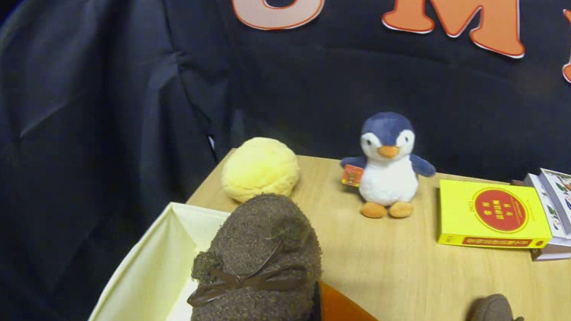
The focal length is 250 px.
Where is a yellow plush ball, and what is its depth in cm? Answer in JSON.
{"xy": [260, 168], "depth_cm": 47.1}
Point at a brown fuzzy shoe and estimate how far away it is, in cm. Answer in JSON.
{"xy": [256, 270], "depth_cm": 11.7}
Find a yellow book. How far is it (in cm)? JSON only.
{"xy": [490, 214], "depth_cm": 39.8}
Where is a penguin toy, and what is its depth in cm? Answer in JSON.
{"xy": [387, 165], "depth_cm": 44.0}
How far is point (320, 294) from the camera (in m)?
0.118
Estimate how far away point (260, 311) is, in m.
0.094
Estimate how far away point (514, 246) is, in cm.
35.2
